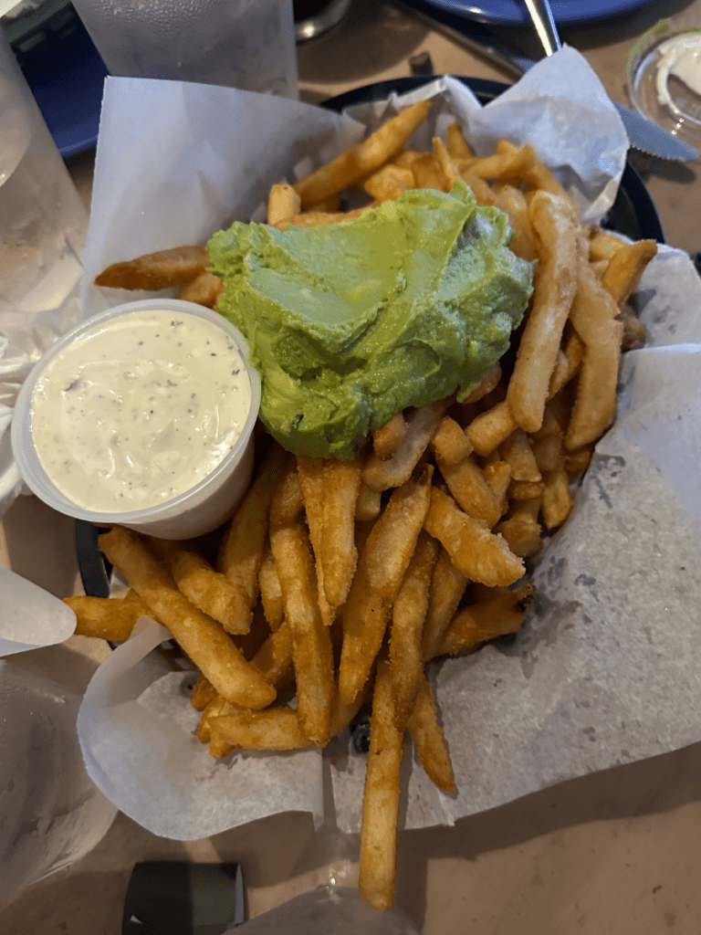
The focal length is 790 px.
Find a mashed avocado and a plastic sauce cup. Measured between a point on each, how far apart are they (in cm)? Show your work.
Mashed avocado: at (371, 313), depth ≈ 21.5 cm
Plastic sauce cup: at (182, 506), depth ≈ 22.4 cm
Offset across the image ≈ 7.5 cm
Depth offset = 22.4 - 21.5 = 0.9 cm
Straight-line distance = sqrt(offset across the image^2 + depth offset^2) = sqrt(7.5^2 + 0.9^2) = 7.6 cm
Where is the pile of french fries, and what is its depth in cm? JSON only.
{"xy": [392, 506], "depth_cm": 22.7}
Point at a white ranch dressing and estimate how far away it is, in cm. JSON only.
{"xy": [141, 410], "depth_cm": 22.9}
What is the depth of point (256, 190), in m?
0.299
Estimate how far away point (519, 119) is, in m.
0.289
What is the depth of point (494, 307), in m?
0.225
